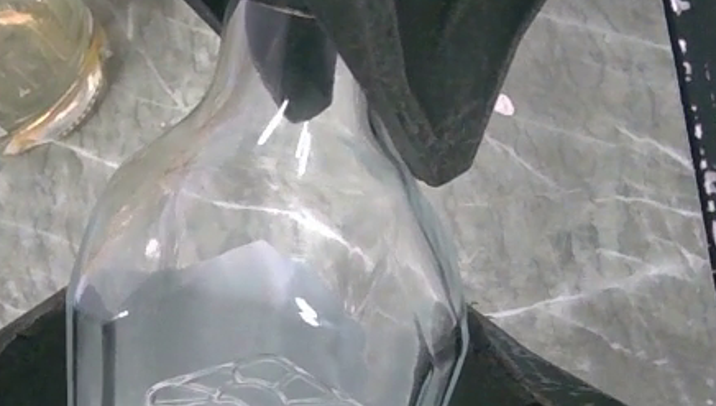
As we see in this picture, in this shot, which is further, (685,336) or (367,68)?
(685,336)

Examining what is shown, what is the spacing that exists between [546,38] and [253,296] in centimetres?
24.9

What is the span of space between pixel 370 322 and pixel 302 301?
0.036 ft

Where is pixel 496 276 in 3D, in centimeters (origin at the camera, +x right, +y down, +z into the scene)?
(5.4, 2.9, 28.5)

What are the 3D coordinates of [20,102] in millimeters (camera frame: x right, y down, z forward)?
(-140, -42, 283)

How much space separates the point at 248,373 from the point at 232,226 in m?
0.024

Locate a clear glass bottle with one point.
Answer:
[261, 322]

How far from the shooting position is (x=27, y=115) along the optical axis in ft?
0.942

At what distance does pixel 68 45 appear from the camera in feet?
0.985

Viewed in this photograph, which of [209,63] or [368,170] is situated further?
[209,63]

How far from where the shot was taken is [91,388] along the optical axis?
0.373 ft

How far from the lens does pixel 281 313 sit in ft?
0.349

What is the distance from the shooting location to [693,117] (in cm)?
30.3

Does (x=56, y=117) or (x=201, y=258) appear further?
(x=56, y=117)

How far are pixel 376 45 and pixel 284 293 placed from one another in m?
0.040

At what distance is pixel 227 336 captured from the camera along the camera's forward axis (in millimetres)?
107

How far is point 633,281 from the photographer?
282 millimetres

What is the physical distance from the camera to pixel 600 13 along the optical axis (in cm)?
32.1
